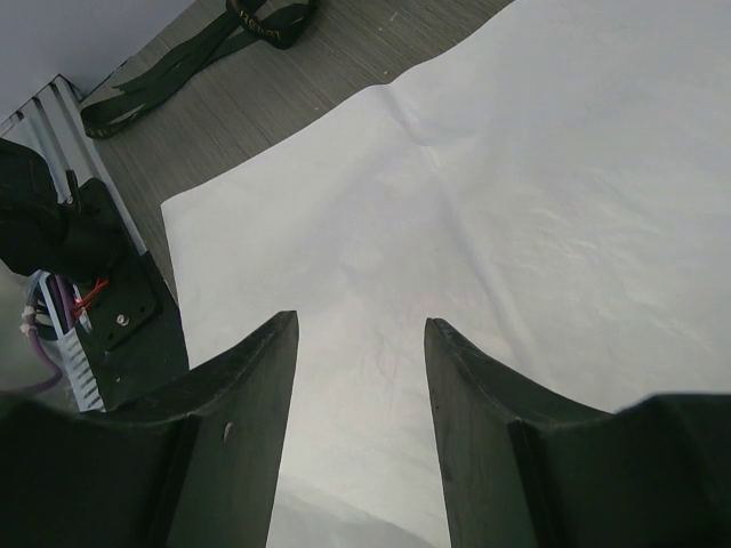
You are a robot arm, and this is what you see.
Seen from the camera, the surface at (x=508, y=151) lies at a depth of 349 mm.
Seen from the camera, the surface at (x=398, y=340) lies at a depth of 329 mm.
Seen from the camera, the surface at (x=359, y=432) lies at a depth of 318 mm.
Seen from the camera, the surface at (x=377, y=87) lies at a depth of 411 mm.
